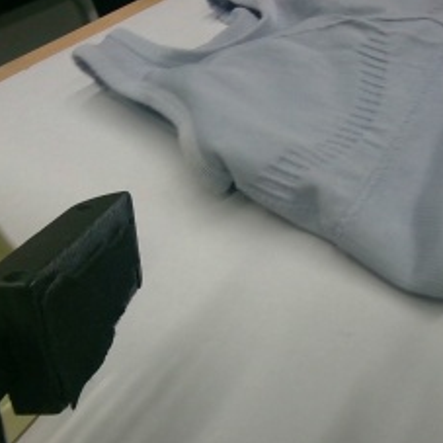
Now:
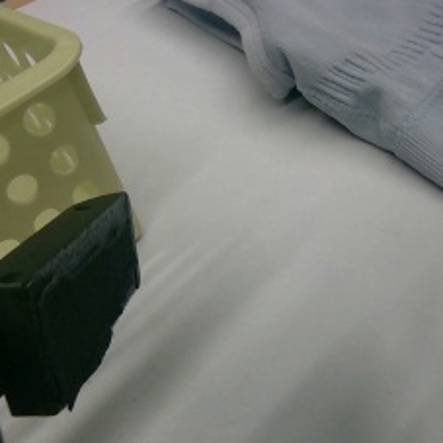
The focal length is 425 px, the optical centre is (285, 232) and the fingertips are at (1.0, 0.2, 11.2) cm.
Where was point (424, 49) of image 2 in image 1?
[357, 137]
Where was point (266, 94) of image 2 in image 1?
[207, 189]
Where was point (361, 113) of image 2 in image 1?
[301, 208]
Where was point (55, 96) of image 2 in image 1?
out of view
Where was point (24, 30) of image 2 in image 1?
out of view
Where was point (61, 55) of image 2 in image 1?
out of view
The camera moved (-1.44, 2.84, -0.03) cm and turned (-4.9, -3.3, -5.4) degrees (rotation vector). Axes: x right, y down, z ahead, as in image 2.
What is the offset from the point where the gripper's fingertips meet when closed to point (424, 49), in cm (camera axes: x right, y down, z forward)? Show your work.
Same point in image 1: (357, 137)
Lens distortion: small
Corrected for the turn = (357, 137) rotated by (4.9, 3.3, 5.4) degrees = (395, 105)
Disparity in y = 105 - 49 = 56 px
Pixels from centre = 105 - 232 = -127 px
Depth = (focal length * move down - pixels from centre * move ahead) / disparity = (425 * 2.84 - (-127) * (-0.03)) / 56 = (1207 - 3.81) / 56 = 1203.19 / 56 = 21.5 cm
Right of the camera = (x - centre x) * depth / focal length = (424 - 285) * 21.5 / 425 = 7.0 cm
Down from the camera = (y - centre y) * depth / focal length = (49 - 232) * 21.5 / 425 = -9.3 cm
Offset = (right, down, depth) - fingertips = (7.0, -9.3, 21.5) - (1.0, 0.2, 11.2) = (6.0, -9.5, 10.3) cm
Would closing now pinch that exact spot? no
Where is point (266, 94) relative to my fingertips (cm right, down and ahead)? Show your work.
Same point in image 1: (207, 189)
Lens distortion: small
Corrected for the turn = (207, 189) rotated by (4.9, 3.3, 5.4) degrees = (237, 146)
Disparity in y = 146 - 94 = 52 px
Pixels from centre = 146 - 232 = -86 px
Depth = (focal length * move down - pixels from centre * move ahead) / disparity = (425 * 2.84 - (-86) * (-0.03)) / 52 = (1207 - 2.58) / 52 = 1204.42 / 52 = 23.2 cm
Right of the camera = (x - centre x) * depth / focal length = (266 - 285) * 23.2 / 425 = -1.0 cm
Down from the camera = (y - centre y) * depth / focal length = (94 - 232) * 23.2 / 425 = -7.5 cm
Offset = (right, down, depth) - fingertips = (-1.0, -7.5, 23.2) - (1.0, 0.2, 11.2) = (-2.0, -7.7, 12.0) cm
Would closing now pinch that exact spot? no
